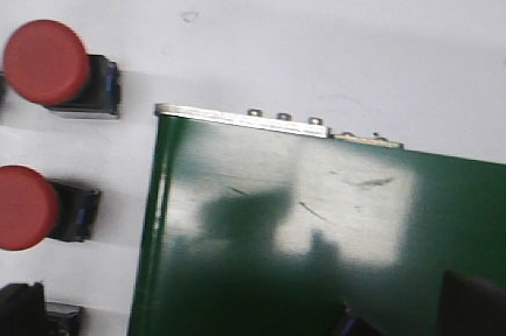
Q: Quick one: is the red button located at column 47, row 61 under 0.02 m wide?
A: No.
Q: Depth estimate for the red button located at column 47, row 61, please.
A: 0.254 m.
